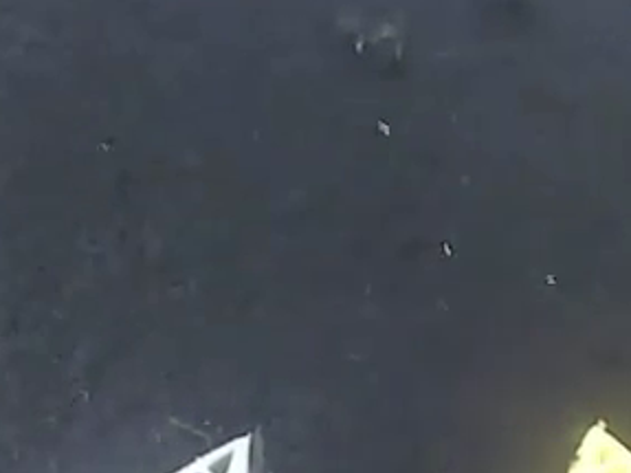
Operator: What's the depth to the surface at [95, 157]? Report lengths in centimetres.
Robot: 26.3 centimetres
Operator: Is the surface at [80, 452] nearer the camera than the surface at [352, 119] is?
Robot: yes
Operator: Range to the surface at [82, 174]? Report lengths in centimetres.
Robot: 25.8 centimetres
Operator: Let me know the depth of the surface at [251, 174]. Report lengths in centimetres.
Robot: 26.3 centimetres
